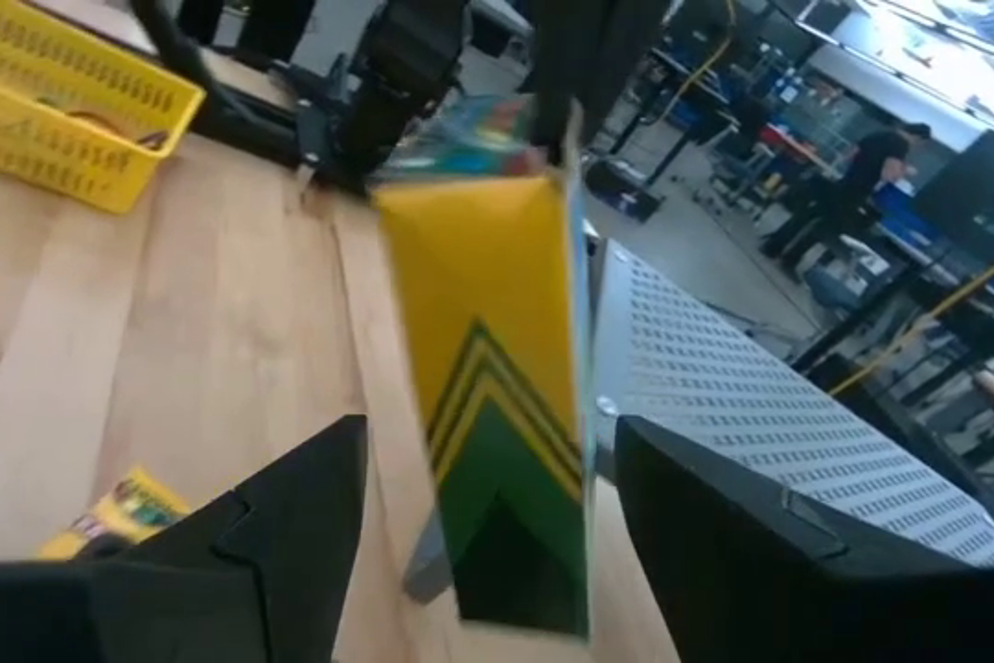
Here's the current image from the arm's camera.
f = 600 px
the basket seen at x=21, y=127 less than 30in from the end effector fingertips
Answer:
Yes
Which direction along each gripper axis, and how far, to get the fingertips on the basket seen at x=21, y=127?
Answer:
9.6in to the left, then 1.9in up, then 9.8in forward
